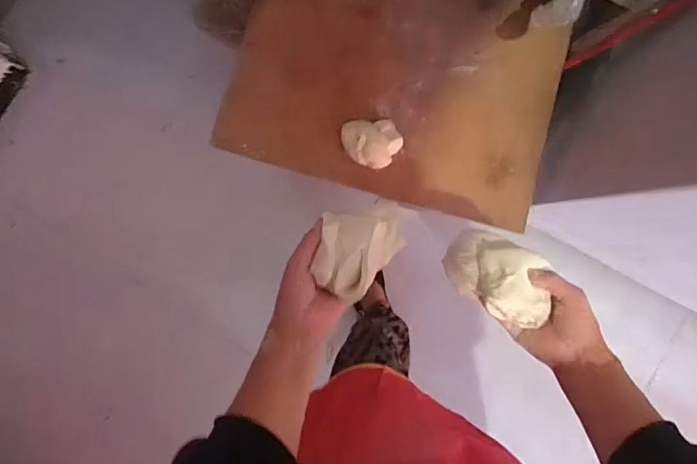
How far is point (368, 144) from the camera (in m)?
0.805
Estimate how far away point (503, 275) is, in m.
0.477
